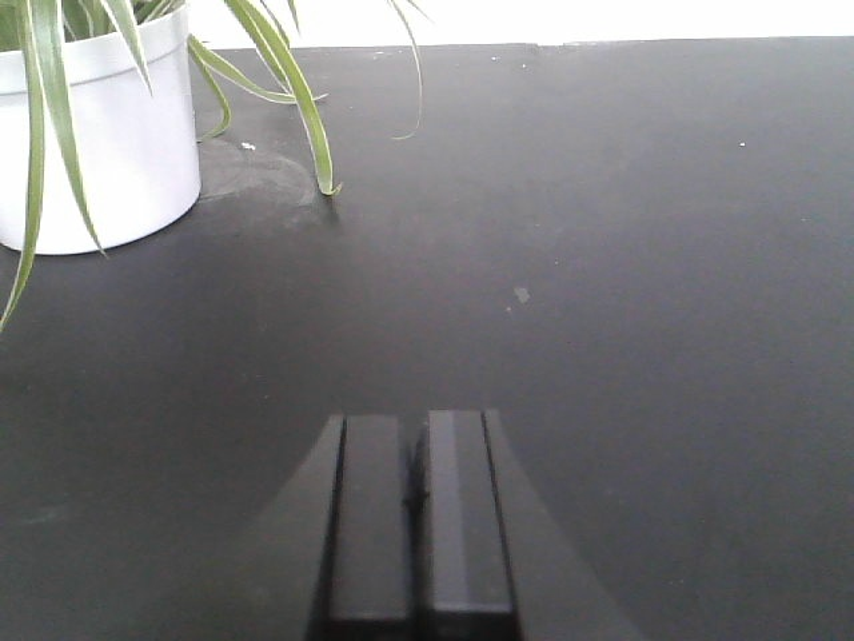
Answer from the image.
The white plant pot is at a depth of 40 centimetres.
